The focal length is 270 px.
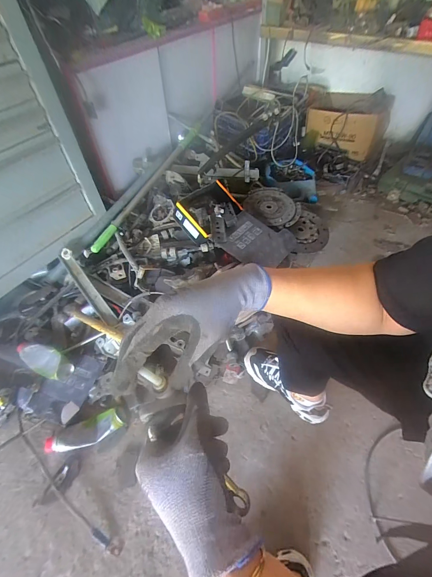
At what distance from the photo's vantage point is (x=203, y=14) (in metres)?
1.095

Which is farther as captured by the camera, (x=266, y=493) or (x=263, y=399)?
(x=263, y=399)

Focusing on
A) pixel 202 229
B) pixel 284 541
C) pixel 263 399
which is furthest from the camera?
pixel 202 229

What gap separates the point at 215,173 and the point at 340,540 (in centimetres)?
122.2

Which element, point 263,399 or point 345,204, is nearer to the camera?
point 263,399

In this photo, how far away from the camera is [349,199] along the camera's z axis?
1.326 meters

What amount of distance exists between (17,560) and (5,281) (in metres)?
0.719

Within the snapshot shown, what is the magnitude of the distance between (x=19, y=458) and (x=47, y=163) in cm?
82.3

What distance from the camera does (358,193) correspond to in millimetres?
1346

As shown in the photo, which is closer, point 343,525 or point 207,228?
point 343,525

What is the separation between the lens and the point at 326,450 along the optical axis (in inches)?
27.99

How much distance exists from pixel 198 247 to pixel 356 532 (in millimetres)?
878

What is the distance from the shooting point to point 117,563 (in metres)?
0.586

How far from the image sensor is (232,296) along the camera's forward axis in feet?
0.893

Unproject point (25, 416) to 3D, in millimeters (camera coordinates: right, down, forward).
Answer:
(-537, 360, 761)

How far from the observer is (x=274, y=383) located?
0.737 meters

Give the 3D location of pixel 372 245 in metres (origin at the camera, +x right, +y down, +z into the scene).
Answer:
(0.678, -0.187, 1.167)

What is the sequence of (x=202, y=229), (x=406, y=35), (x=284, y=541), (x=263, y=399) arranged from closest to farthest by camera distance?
(x=284, y=541)
(x=263, y=399)
(x=202, y=229)
(x=406, y=35)

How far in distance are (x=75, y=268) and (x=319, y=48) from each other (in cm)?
145.9

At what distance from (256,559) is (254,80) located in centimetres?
201.3

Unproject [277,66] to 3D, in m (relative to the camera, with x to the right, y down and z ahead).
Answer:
(0.350, -1.252, 1.527)

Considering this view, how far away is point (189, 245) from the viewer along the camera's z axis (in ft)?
3.273

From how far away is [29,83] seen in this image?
685mm
